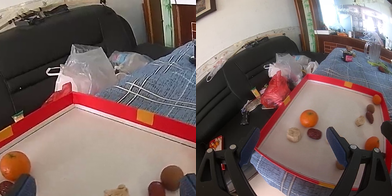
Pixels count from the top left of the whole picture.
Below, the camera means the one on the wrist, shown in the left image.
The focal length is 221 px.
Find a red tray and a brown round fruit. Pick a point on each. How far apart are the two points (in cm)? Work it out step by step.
Red tray: at (184, 127), depth ≈ 24.8 cm
Brown round fruit: at (171, 177), depth ≈ 19.3 cm
Difference across the image ≈ 5.4 cm
Depth difference = 24.8 - 19.3 = 5.5 cm
Straight-line distance = √(difference across the image² + depth difference²) = √(5.4² + 5.5²) = 7.7 cm
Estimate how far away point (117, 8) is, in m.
1.455
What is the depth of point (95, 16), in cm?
118.1
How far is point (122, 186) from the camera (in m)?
0.192
